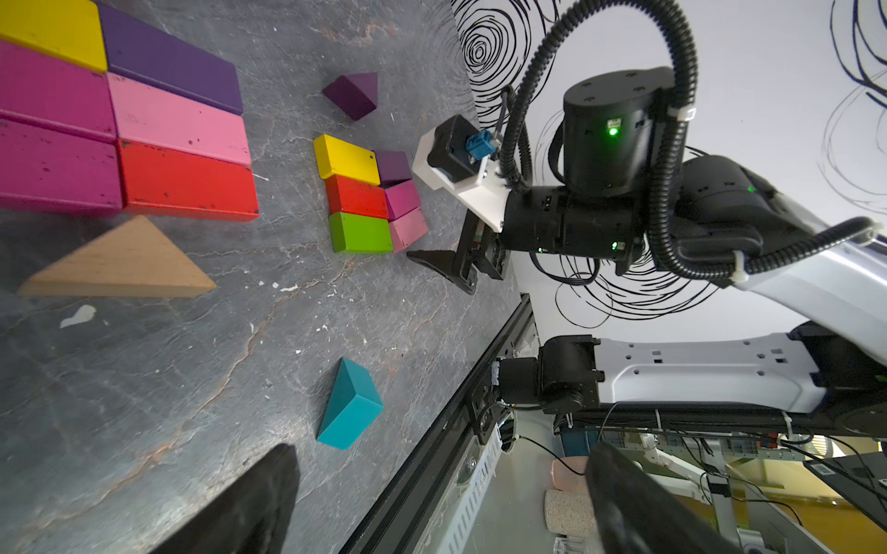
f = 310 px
The lateral move that lines the hand up with the tan wedge at column 124, row 263 is 126 mm to the left.
The approach depth from the fingertips to the tan wedge at column 124, row 263 is about 51 mm.
The TCP, moving up or down in the tool frame to center on the tan wedge at column 124, row 263, needs to go 38 mm up.
